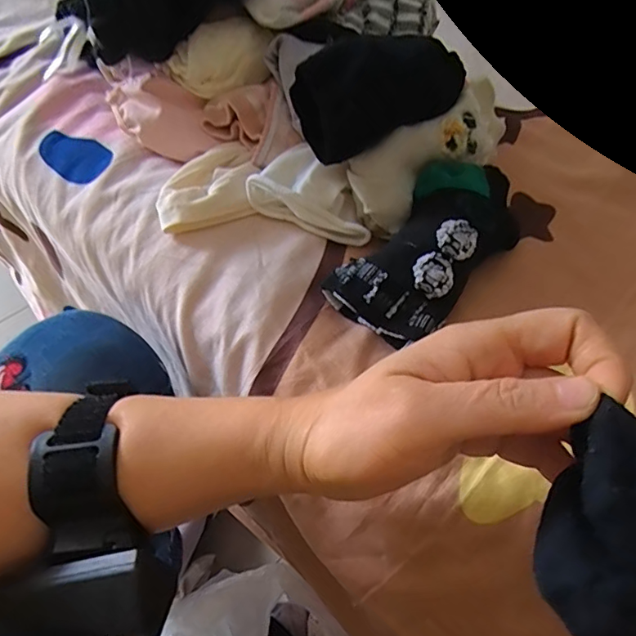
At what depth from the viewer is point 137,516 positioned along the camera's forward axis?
21.7 centimetres

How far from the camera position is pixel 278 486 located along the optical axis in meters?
0.209

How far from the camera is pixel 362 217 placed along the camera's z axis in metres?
0.329

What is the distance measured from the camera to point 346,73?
0.274 m

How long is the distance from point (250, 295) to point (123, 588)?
0.552 ft

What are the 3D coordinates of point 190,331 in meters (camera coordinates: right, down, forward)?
(-0.081, 0.009, 0.316)

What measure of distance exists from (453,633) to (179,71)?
0.384 m

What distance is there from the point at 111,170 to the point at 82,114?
0.073m

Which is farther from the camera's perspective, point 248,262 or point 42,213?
point 42,213

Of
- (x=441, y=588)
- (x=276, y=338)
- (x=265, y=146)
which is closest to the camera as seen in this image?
(x=441, y=588)

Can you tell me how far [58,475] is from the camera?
8.02 inches

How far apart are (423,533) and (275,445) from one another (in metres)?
0.103

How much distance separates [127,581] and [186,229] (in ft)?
0.685

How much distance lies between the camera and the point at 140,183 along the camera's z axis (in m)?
0.354

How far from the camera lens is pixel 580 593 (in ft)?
0.492

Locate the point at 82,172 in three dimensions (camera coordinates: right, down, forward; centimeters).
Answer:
(-17.4, -10.7, 36.6)

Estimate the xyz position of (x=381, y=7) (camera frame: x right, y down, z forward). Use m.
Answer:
(0.044, -0.214, 0.342)

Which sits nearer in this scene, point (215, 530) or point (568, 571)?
point (568, 571)

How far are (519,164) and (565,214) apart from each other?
54 mm

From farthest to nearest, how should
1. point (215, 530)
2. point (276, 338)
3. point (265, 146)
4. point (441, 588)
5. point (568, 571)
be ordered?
point (215, 530) > point (265, 146) > point (276, 338) > point (441, 588) > point (568, 571)

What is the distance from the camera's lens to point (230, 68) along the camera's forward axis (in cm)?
34.4

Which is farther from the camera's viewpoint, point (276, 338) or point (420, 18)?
point (420, 18)

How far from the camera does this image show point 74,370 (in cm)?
28.3
